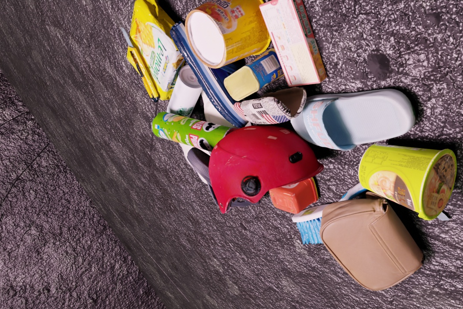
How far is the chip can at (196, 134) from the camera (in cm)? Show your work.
Edges: (151, 122), (220, 140)
True size across the line of sight ≈ 17.3 cm
Apparent size = √((220 − 151)² + (140 − 122)²) = 71 px
Focal length ≈ 400 px
Distance from the camera = focal length × true size / apparent size = 400 × 17.3 / 71 = 97.5 cm
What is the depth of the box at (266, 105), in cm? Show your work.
Edges: (236, 111), (306, 93)
True size across the line of sight ≈ 13.9 cm
Apparent size = √((306 − 236)² + (111 − 93)²) = 72 px
Distance from the camera = focal length × true size / apparent size = 400 × 13.9 / 72 = 77.2 cm
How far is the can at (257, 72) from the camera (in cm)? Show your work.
Edges: (227, 91), (278, 61)
True size across the line of sight ≈ 11.5 cm
Apparent size = √((278 − 227)² + (91 − 61)²) = 59 px
Distance from the camera = focal length × true size / apparent size = 400 × 11.5 / 59 = 78.0 cm
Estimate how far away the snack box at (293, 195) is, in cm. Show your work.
Edges: (273, 204), (317, 191)
True size across the line of sight ≈ 10.6 cm
Apparent size = √((317 − 273)² + (204 − 191)²) = 46 px
Distance from the camera = focal length × true size / apparent size = 400 × 10.6 / 46 = 92.2 cm
